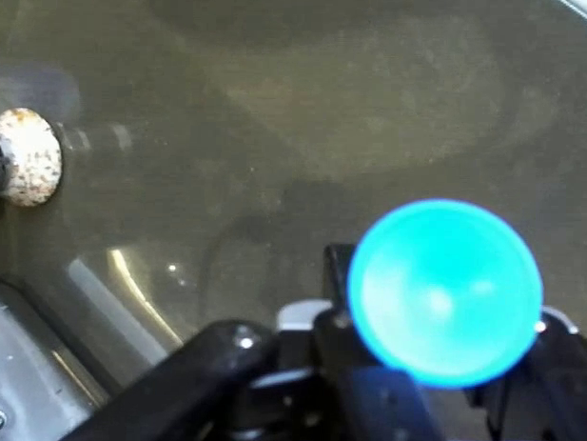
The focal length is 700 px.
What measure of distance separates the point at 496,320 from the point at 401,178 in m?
0.205

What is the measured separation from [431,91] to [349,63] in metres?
0.042

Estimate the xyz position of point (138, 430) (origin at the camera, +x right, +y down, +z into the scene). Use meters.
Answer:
(-0.021, 0.029, 0.095)

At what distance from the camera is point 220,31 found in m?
0.357

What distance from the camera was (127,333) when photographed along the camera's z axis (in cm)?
42.2

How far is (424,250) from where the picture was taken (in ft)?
0.427

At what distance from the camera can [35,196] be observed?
426mm

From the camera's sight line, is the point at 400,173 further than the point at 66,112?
No

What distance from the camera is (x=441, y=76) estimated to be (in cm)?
30.8

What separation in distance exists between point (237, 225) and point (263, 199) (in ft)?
0.073

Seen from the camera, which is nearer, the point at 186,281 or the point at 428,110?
the point at 428,110

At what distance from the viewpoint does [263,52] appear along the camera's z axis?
1.139 ft

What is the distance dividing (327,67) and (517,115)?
91mm

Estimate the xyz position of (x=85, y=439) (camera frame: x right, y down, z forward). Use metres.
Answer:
(-0.028, 0.029, 0.093)

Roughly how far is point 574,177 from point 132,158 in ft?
0.769

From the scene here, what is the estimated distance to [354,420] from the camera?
93 mm

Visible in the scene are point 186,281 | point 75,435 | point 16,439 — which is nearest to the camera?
point 75,435

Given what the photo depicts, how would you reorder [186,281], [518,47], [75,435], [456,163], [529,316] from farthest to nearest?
[186,281] > [456,163] > [518,47] > [529,316] > [75,435]

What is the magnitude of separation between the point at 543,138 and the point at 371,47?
0.087 meters

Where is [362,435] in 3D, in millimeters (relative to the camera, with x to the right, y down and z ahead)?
(9, 27, 89)

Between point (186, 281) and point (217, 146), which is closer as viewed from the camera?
point (217, 146)

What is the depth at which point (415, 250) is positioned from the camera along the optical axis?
0.130 m

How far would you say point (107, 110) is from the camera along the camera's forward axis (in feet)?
1.312
